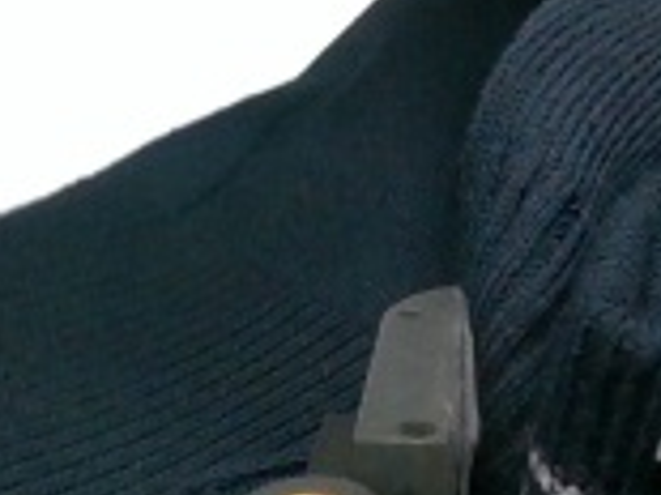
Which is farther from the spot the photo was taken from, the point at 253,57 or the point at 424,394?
The point at 253,57
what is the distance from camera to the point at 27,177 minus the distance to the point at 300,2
-3.1 inches
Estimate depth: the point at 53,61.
12.6 inches
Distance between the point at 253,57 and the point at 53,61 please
2.5 inches
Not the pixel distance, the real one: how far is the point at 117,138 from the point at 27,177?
1.1 inches
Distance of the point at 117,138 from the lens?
11.1 inches
